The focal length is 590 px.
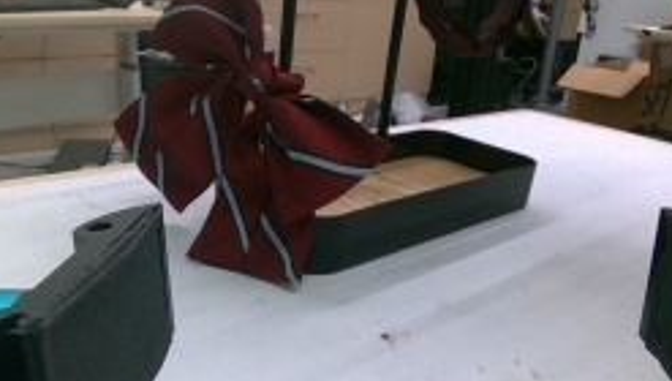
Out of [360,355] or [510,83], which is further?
[510,83]

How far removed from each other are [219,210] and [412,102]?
244.9 cm

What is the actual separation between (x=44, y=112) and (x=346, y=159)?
184.7cm

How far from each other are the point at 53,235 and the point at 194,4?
13.7 centimetres

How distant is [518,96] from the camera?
147.18 inches

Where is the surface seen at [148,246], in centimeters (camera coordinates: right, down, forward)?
(-2.9, 0.9, 9.1)

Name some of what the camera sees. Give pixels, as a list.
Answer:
- striped bow tie (240, 142)

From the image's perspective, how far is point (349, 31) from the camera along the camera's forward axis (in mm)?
3259

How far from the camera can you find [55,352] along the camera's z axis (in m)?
0.07

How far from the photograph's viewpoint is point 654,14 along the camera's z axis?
411.7 centimetres

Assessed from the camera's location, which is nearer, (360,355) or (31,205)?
(360,355)

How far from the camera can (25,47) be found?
2.30 m

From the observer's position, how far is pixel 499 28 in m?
0.33

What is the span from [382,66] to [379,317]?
3.32 m

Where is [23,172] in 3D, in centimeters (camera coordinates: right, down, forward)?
(-115.9, -6.4, 220.9)

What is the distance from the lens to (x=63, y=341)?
0.07 metres

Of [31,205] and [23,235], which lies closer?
[23,235]

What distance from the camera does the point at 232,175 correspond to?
286 mm
